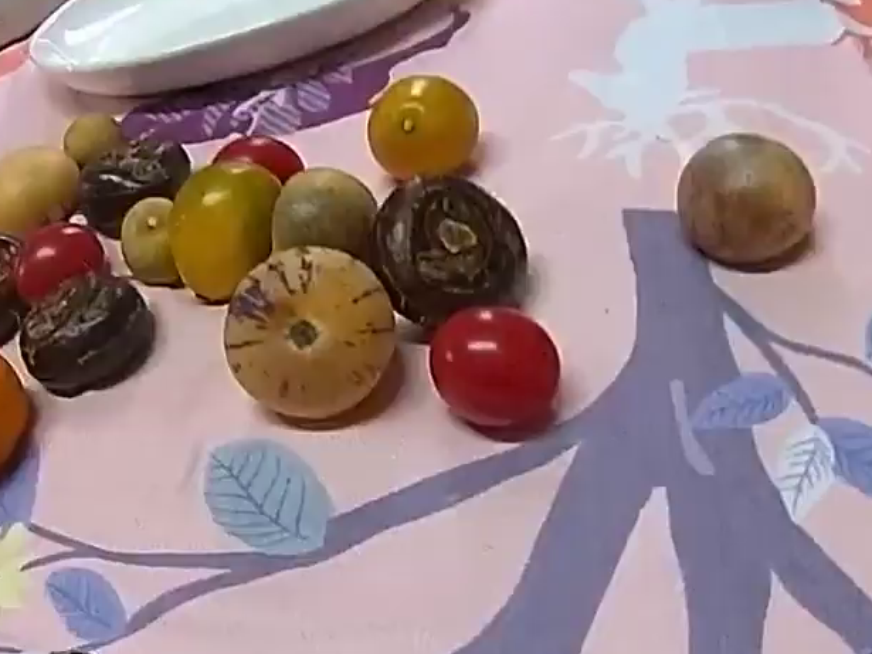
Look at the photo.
If you measured both the red cherry tomato at x=489, y=356 and the round brownish speckled fruit at x=308, y=318, which would turn out narrower?
the red cherry tomato
Does the red cherry tomato at x=489, y=356 lie closer to the camera than the white plate at x=230, y=3, or farther from it?
closer
Which direction on screen, down or up, brings the red cherry tomato at x=489, y=356 to the white plate at x=230, y=3?
up
Looking from the white plate at x=230, y=3 in the image, is the round brownish speckled fruit at x=308, y=318 up or down?
down
Which horizontal direction should the white plate at x=230, y=3 be moved so that it is in the centre of the image, not off to one side?
right
Pretend the robot grabs the red cherry tomato at x=489, y=356 and brings it to the round brownish speckled fruit at x=308, y=318. Does the gripper carry it left or right in the frame?
left
